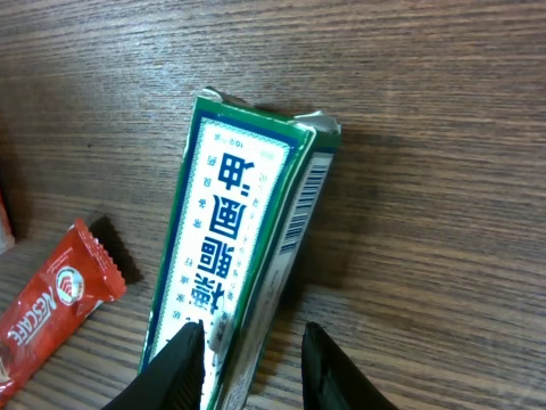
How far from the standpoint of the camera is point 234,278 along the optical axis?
0.09 meters

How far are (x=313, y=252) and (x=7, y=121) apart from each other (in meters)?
0.14

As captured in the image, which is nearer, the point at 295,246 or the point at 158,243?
the point at 295,246

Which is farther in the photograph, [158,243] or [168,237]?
[158,243]

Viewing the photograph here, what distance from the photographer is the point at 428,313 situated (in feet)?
0.33

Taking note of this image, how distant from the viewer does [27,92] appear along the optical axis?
14.6 cm

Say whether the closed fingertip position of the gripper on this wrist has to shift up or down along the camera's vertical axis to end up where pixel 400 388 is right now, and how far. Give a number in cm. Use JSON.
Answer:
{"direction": "down", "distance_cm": 1.7}

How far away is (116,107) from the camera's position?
0.426 feet

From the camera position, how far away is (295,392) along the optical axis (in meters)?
0.12

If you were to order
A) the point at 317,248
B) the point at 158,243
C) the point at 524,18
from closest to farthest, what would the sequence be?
the point at 524,18
the point at 317,248
the point at 158,243

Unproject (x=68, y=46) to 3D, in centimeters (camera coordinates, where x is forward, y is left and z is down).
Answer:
(13.4, 7.7, -6.0)

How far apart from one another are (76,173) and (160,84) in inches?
2.09

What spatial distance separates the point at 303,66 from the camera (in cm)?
10.3

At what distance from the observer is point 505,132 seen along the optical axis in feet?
0.29

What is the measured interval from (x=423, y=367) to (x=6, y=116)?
185 mm

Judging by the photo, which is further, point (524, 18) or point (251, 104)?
point (251, 104)

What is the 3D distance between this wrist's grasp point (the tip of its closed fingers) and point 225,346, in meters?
0.007

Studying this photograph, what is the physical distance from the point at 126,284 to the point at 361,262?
0.09 meters

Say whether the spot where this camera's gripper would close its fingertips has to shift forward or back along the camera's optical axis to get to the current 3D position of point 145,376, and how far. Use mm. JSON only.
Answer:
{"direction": "back", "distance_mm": 31}

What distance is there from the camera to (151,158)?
5.01 inches

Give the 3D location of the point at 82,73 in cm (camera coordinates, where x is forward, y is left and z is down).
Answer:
(13.3, 7.1, -4.9)

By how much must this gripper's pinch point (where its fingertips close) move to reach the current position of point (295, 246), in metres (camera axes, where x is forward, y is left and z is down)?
(0.002, -0.011, -0.024)

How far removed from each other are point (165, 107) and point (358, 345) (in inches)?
3.80

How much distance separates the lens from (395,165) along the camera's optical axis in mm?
98

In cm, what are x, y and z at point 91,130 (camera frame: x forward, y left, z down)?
(13.6, 6.9, -2.8)

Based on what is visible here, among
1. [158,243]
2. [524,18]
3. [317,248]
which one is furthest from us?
[158,243]

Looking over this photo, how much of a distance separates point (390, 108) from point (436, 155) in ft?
0.05
